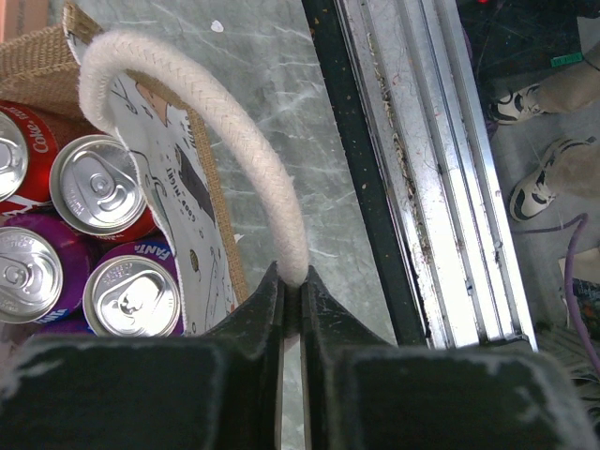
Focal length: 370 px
| proximity winner the spot at pixel (503,185) vs the spot at pixel (378,111) | The spot at pixel (378,111) |
| depth to the spot at pixel (282,229) | 0.11 metres |
| depth of the spot at pixel (395,226) | 0.33 metres |
| camera-to-spot at pixel (171,43) distance | 0.30 metres |
| the spot at pixel (347,70) camera depth | 0.32 metres |
| the spot at pixel (549,206) z-depth | 1.10 metres |
| point-to-point distance the spot at pixel (347,70)–the spot at pixel (378,111) | 0.05 metres |
